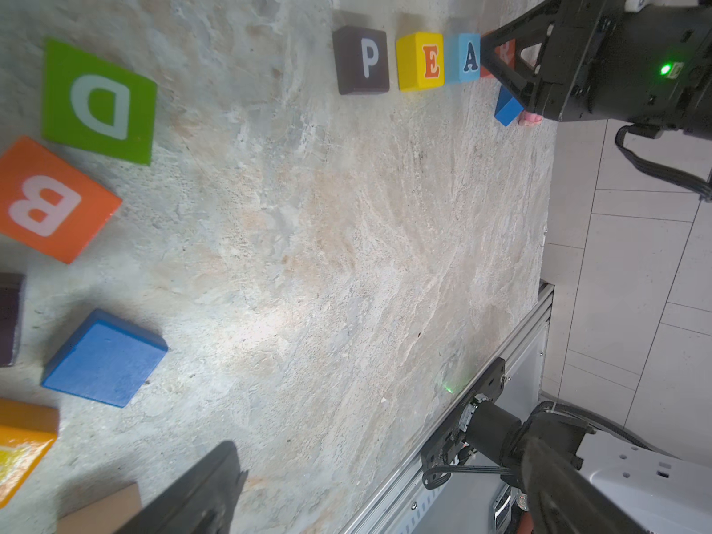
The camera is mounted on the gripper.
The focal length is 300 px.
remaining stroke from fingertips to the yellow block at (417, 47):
17 cm
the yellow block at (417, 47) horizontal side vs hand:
right
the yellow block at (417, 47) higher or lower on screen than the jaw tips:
higher
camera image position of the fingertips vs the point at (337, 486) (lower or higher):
higher
